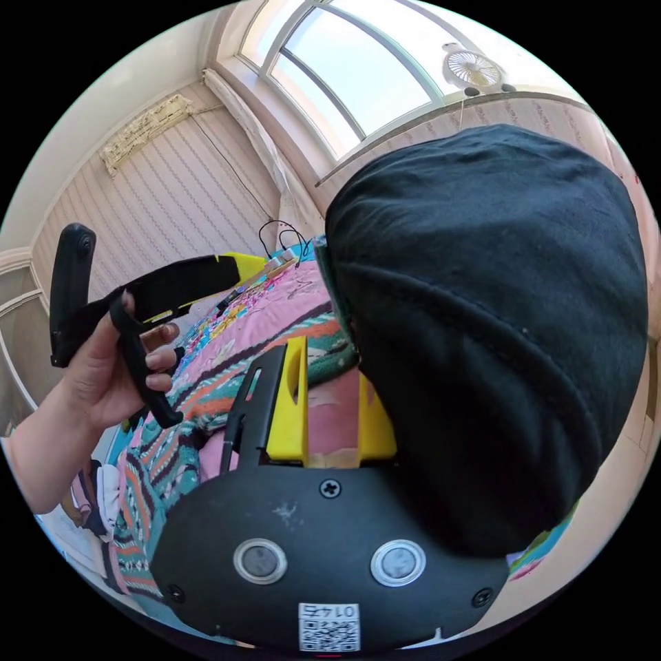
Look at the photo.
### How far off is the spot at (257, 211) from whoever took this picture? Use metres. Leave out the unit.
1.52

### Give me the depth of the spot at (300, 223). Use metres. Leave out the unit.
1.55

### distance camera the spot at (213, 423)
Use metres. Leave out the unit.
0.27

